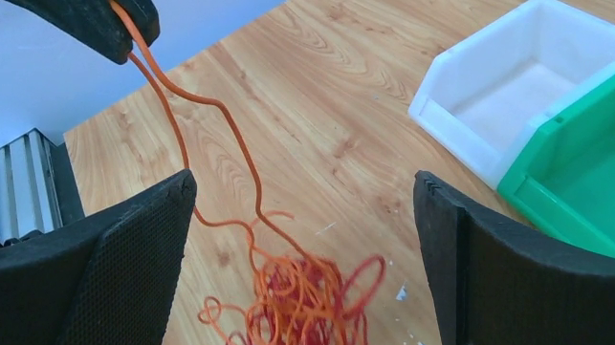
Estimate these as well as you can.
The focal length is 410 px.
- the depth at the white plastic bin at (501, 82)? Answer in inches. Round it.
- About 18 inches
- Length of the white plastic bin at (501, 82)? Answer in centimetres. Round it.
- About 19 centimetres
